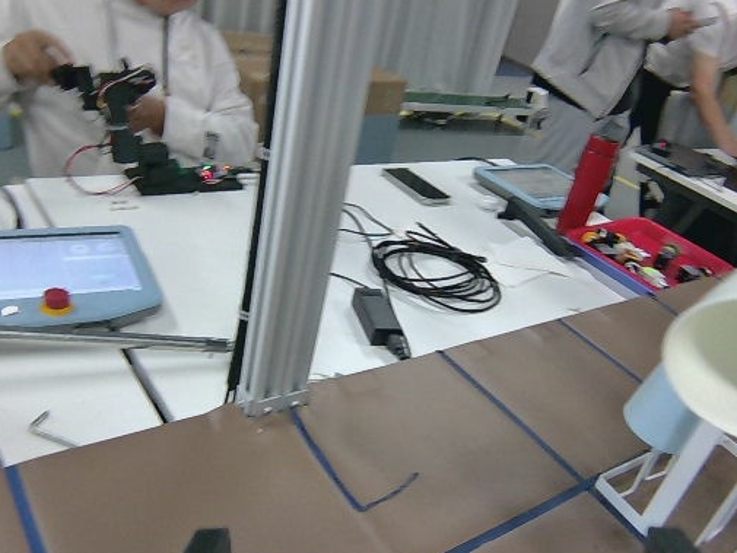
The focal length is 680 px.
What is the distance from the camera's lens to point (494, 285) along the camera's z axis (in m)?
1.187

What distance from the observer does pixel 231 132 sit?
1.544 m

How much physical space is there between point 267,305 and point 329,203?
0.104 meters

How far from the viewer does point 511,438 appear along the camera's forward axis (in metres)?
0.734

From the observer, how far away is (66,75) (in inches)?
47.85

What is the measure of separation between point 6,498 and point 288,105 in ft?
1.237

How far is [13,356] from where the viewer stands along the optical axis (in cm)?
77.3

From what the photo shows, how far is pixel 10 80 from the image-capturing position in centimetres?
129.2

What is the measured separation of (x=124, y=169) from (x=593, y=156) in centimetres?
91.1

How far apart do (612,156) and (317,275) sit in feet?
3.180

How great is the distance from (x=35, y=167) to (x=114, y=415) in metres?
0.833

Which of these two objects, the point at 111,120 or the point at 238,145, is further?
the point at 238,145

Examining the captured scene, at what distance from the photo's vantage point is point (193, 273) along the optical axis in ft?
3.317

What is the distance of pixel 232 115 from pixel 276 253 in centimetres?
111.2

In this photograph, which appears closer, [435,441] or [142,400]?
[435,441]

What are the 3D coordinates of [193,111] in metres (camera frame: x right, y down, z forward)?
(-0.378, -0.357, 1.492)

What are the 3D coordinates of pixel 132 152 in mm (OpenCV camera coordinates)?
(-399, -209, 1166)

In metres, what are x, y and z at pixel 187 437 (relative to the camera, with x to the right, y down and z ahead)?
(-0.168, 0.149, 0.630)

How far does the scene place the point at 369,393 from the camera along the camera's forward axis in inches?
29.36

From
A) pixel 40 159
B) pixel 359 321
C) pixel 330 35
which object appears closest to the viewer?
pixel 330 35

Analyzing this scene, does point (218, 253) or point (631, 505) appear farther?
point (218, 253)

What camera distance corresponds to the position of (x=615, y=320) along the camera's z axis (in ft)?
3.357

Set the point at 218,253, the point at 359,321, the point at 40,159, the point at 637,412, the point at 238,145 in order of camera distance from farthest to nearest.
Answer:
the point at 238,145 → the point at 40,159 → the point at 218,253 → the point at 359,321 → the point at 637,412
